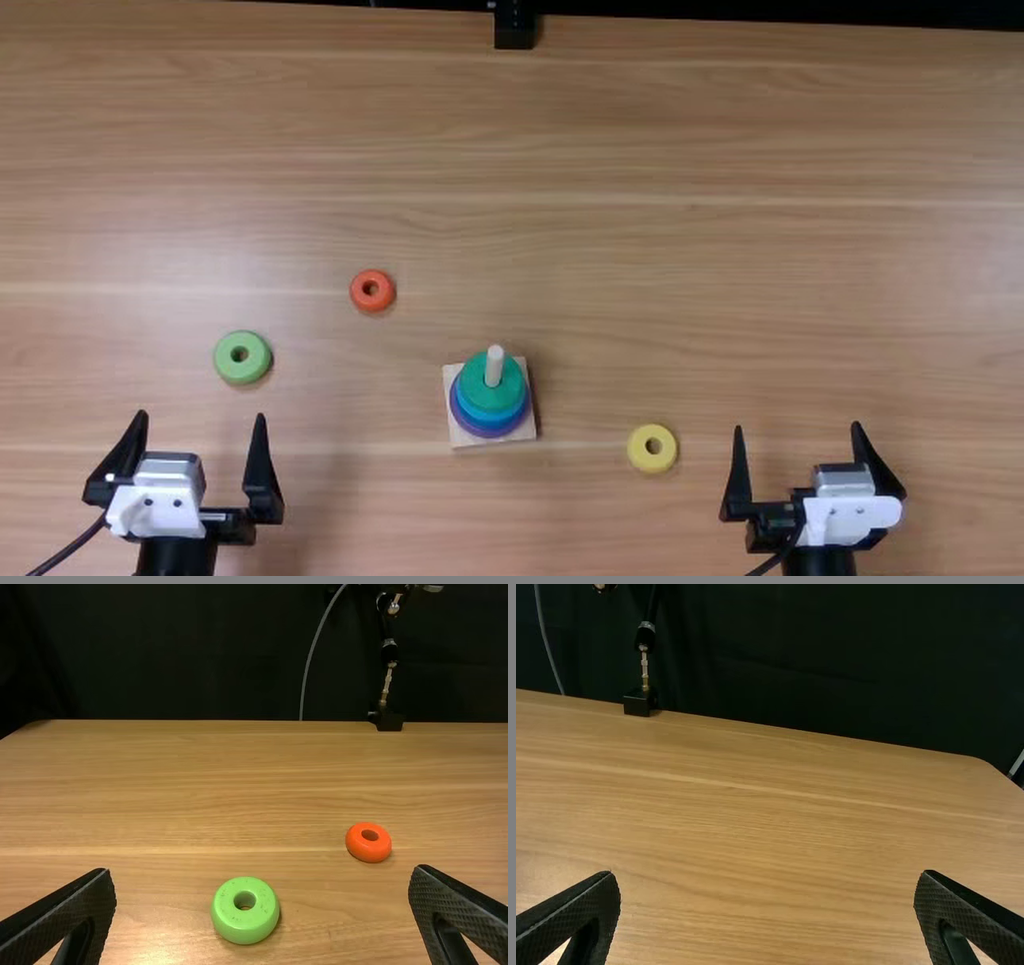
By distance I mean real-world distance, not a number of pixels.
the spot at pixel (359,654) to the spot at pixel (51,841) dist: 62.4 centimetres.
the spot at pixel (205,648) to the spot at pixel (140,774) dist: 33.2 centimetres.
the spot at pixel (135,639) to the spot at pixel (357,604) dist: 44.2 centimetres.
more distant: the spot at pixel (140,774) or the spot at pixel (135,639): The spot at pixel (135,639).
